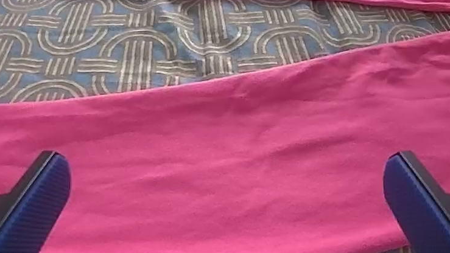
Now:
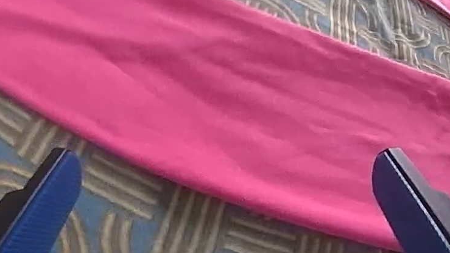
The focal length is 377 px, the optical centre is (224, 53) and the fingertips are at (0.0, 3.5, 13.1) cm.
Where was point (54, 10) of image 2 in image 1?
out of view
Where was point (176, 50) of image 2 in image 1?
out of view
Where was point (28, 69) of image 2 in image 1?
out of view
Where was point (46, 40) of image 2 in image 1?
out of view
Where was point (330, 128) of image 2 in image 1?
[115, 181]
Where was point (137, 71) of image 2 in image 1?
out of view
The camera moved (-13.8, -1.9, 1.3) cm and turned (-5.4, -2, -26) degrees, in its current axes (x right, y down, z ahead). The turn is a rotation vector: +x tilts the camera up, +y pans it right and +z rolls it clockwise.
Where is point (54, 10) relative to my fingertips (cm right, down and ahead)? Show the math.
Same point in image 1: out of view, so can't triangulate
Depth ≈ 17.7 cm
Right of the camera ≈ -8.6 cm
Down from the camera ≈ -2.2 cm
Offset = (right, down, depth) - fingertips = (-8.6, -2.2, 17.7) - (0.0, 3.5, 13.1) = (-8.6, -5.7, 4.6) cm
If I closed now, would that point be between the fingertips? no
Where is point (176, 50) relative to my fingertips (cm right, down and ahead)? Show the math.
Same point in image 1: out of view, so can't triangulate
Depth ≈ 18.9 cm
Right of the camera = (x - centre x) × depth / focal length = (176 - 224) × 18.9 / 377 = -2.4 cm
Down from the camera = (y - centre y) × depth / focal length = (50 - 53) × 18.9 / 377 = -0.2 cm
Offset = (right, down, depth) - fingertips = (-2.4, -0.2, 18.9) - (0.0, 3.5, 13.1) = (-2.4, -3.7, 5.8) cm
If I closed now, would that point be between the fingertips? no
